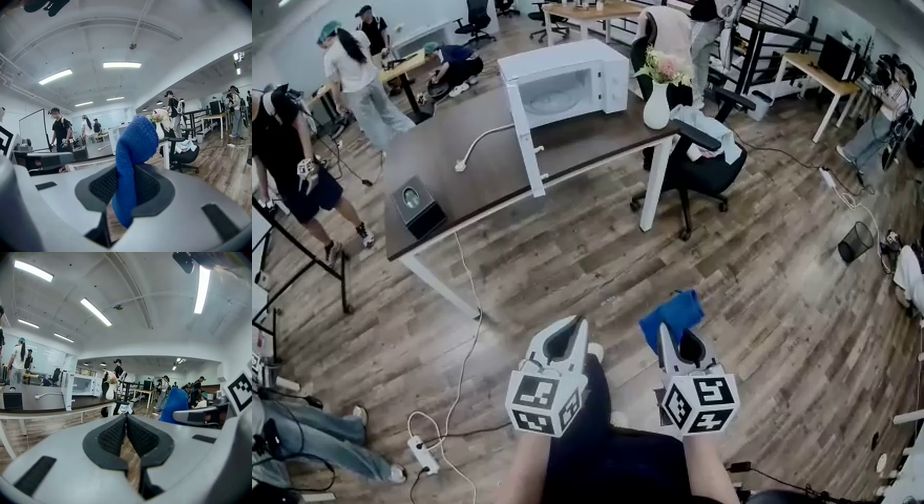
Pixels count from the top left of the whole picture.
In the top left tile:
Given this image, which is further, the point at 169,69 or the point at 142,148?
the point at 169,69

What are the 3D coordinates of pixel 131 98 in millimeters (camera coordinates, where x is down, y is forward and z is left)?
(-2238, 5864, -463)

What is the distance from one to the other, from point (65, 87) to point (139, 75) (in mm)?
4445

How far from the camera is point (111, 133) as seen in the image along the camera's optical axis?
624 mm

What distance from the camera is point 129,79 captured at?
4.169 m

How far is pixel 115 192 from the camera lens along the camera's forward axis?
0.268 feet

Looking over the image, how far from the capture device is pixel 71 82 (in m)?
3.202

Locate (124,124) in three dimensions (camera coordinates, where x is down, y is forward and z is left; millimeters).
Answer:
(-16, 1000, 16)

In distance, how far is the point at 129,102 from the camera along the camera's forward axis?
5864mm

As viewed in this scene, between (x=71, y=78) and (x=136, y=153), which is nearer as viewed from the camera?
(x=136, y=153)

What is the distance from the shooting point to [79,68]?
250.1cm

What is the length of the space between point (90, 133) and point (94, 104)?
375.7 centimetres

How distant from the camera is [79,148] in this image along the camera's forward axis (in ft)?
2.461

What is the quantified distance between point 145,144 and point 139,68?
4.356 metres

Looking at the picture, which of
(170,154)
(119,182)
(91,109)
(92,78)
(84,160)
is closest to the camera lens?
(119,182)

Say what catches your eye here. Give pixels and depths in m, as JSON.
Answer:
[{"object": "cloth", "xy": [133, 163], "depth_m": 0.092}]

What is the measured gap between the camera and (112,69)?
3070 mm

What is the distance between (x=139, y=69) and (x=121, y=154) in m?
4.423
